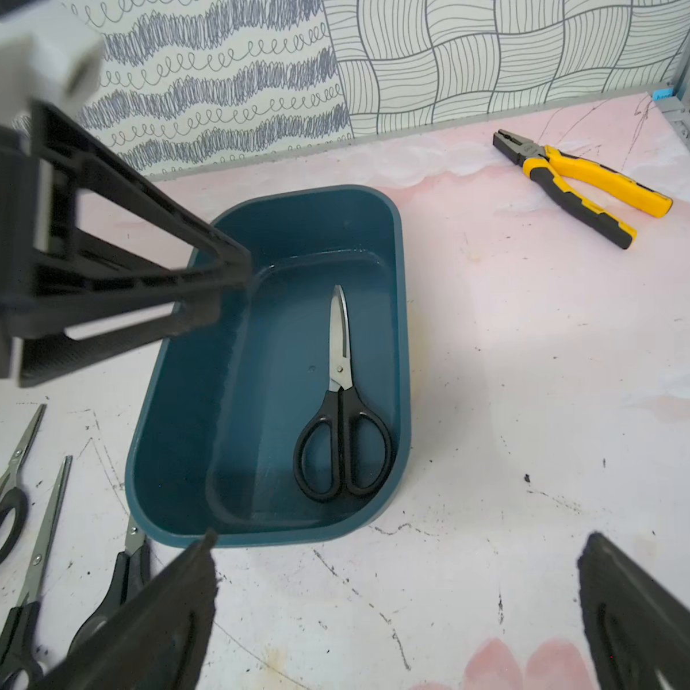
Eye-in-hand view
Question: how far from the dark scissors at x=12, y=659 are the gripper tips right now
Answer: 29.6 centimetres

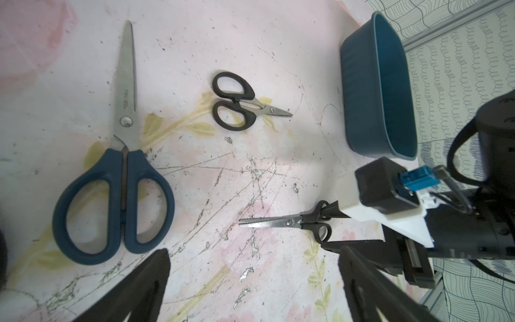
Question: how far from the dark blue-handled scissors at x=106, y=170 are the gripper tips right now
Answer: 11.2 centimetres

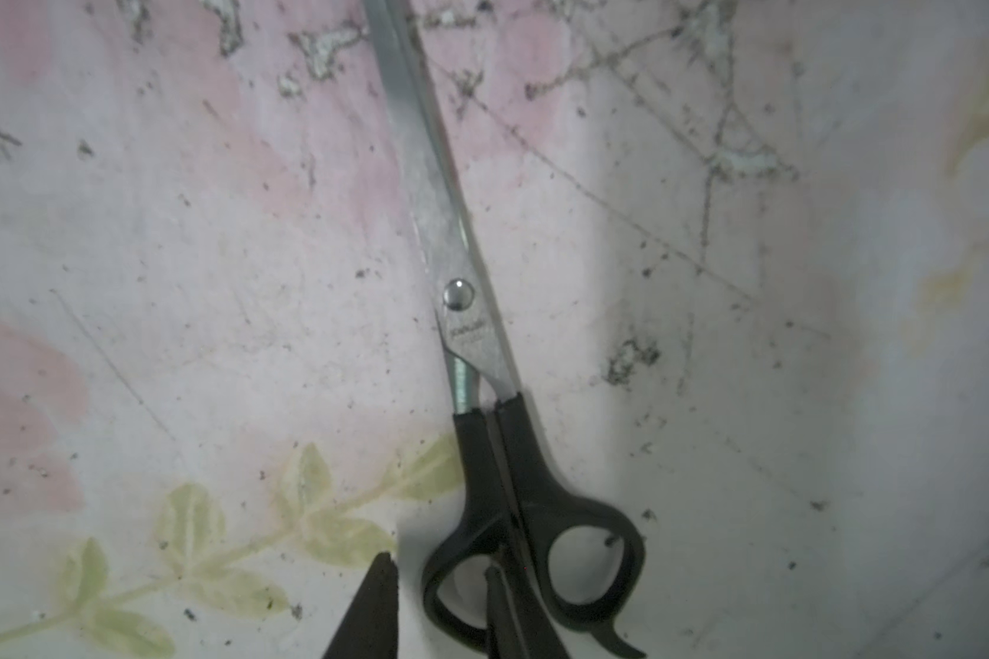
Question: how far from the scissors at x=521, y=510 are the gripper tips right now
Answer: 2.4 centimetres

